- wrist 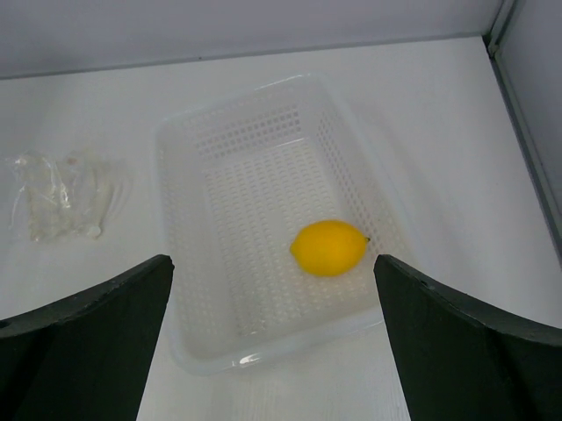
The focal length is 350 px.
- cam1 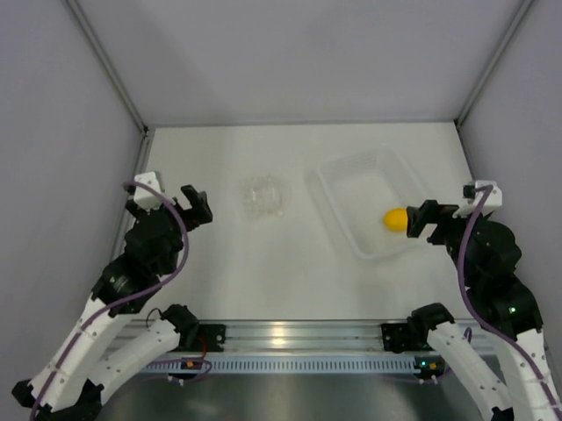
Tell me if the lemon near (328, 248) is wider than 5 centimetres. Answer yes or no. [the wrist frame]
yes
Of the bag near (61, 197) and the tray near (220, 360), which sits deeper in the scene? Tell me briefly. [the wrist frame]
The bag is deeper.
